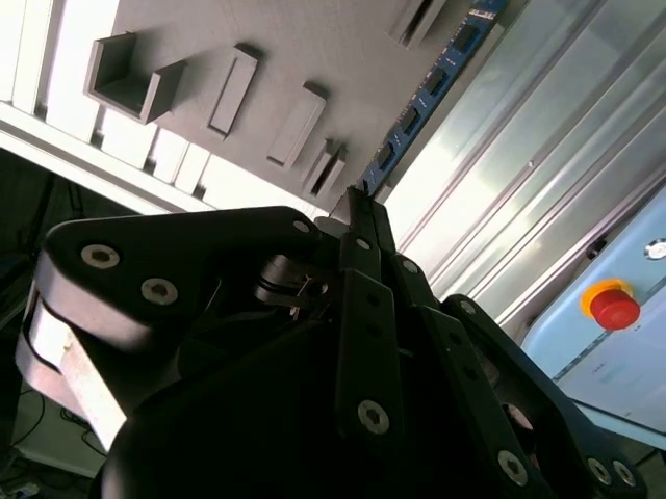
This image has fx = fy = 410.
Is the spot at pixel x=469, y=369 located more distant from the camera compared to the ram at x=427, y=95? no
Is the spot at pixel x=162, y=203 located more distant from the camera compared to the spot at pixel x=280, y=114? yes
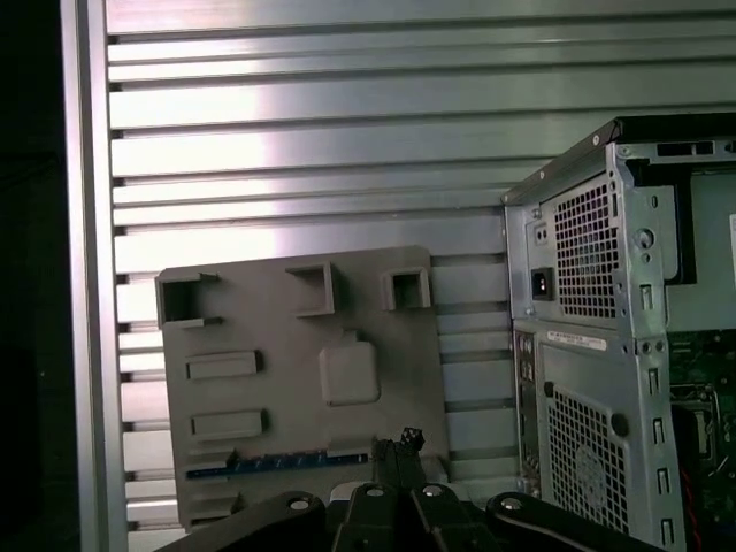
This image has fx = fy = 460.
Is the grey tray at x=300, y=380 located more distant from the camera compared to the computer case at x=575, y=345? yes
